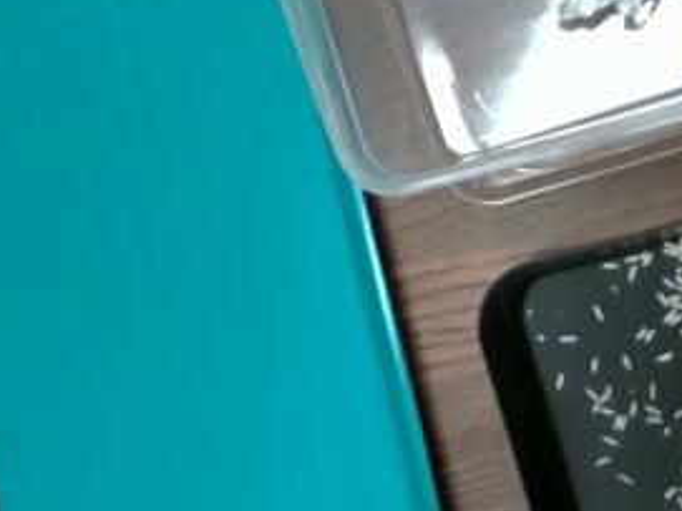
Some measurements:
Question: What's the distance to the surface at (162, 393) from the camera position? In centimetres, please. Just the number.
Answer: 40.6

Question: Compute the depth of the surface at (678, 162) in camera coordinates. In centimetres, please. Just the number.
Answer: 31.2

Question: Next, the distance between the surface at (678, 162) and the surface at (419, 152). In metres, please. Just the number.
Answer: 0.103

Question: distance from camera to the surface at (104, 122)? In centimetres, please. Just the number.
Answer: 40.7

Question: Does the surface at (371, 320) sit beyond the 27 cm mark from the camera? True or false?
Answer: True.

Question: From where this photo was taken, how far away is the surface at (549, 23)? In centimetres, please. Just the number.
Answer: 32.4

